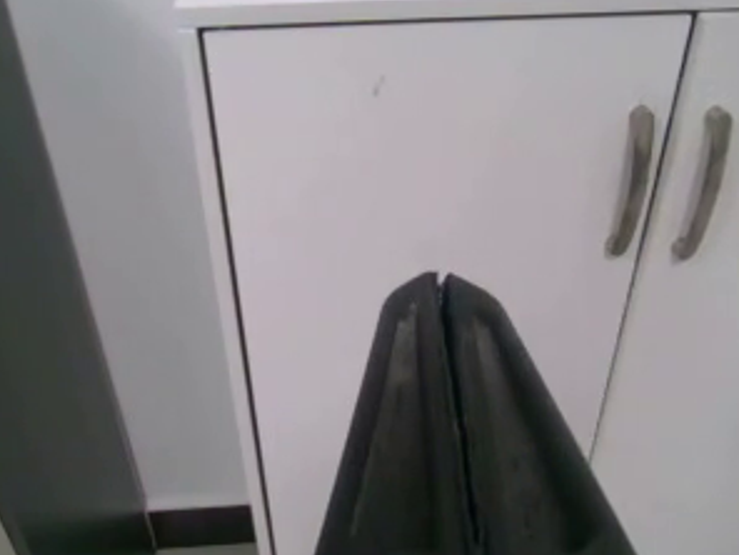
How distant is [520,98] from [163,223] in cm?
42.5

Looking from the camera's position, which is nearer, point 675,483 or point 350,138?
point 350,138

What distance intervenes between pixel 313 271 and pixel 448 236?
77mm

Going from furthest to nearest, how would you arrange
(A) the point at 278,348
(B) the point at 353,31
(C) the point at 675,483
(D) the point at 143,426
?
(D) the point at 143,426 > (C) the point at 675,483 > (A) the point at 278,348 > (B) the point at 353,31

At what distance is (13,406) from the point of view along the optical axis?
1.928ft

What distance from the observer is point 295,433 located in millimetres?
537

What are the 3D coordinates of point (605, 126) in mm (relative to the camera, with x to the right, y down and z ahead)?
(120, -76, 428)

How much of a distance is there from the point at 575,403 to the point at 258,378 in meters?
0.212

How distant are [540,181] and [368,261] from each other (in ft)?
0.334

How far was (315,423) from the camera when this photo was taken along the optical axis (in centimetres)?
53.4

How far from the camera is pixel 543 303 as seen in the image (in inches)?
19.46

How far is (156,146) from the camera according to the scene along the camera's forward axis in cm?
70.5

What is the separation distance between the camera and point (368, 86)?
1.316 ft

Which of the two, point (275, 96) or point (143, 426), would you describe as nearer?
point (275, 96)

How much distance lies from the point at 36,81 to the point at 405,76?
1.289ft

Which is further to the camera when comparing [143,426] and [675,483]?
[143,426]

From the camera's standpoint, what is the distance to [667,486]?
0.613 metres

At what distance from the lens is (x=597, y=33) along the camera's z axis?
398 mm

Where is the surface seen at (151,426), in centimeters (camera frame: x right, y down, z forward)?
(-23.9, 16.3, 89.9)

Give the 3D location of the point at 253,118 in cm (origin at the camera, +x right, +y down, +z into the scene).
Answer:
(-5.5, -7.5, 40.3)

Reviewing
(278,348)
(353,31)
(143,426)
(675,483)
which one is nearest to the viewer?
(353,31)

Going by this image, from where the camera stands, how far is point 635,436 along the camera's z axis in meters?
0.575

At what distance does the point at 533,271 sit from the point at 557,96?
107 millimetres
